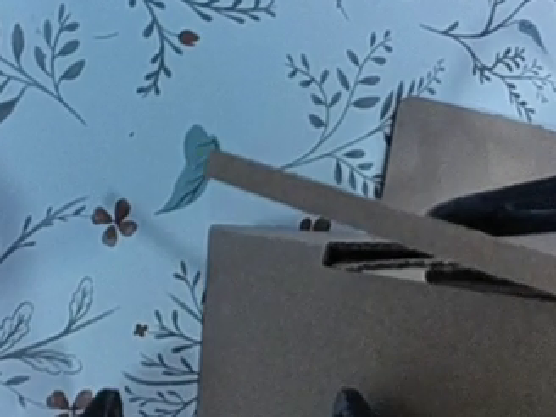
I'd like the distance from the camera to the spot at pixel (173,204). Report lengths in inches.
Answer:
6.4
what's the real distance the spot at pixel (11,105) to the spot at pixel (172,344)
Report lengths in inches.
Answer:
3.2
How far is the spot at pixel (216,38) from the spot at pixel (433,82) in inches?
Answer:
3.9
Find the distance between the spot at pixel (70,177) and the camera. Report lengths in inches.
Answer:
5.7
